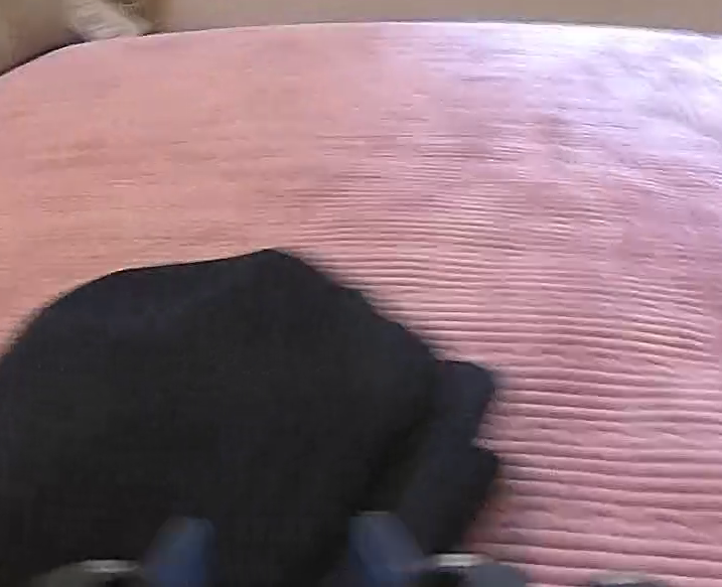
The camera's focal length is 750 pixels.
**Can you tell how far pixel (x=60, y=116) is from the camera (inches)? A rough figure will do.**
45 in.

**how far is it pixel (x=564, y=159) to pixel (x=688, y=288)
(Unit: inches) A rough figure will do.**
11 in.

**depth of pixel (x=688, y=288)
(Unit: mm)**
563 mm.

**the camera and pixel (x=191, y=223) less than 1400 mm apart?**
Yes.

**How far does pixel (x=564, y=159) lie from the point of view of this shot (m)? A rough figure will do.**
0.81 m.

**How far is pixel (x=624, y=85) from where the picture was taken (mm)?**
1100 mm.

